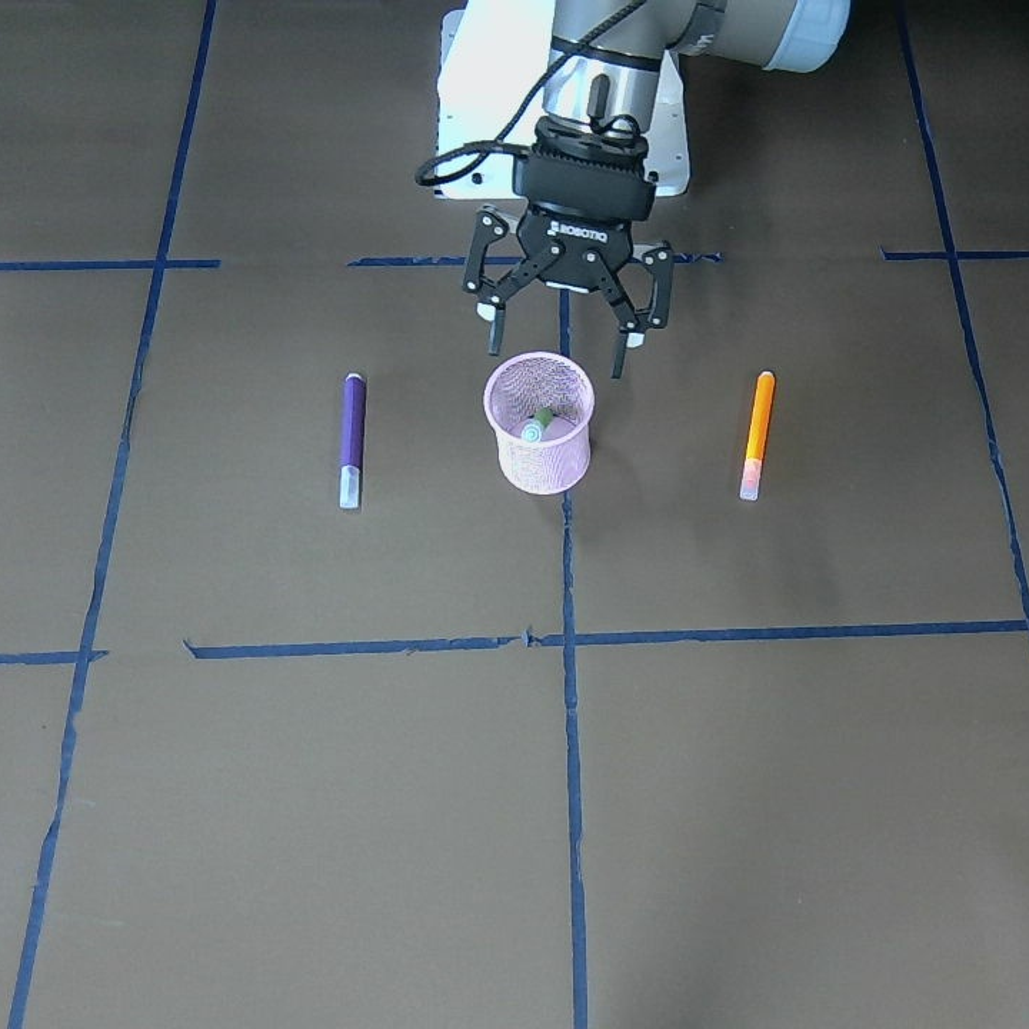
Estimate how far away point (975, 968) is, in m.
0.747
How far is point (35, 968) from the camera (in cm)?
72.0
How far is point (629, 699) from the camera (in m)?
0.815
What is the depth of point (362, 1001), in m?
0.721
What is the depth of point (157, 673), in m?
0.809
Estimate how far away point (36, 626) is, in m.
0.819
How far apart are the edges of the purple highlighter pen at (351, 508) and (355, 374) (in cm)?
13.2
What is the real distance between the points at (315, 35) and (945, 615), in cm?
92.5
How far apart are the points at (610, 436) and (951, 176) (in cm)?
49.0
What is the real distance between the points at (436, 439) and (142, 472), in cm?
26.0
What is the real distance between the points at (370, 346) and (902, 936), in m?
0.693
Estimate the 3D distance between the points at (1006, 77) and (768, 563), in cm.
67.8
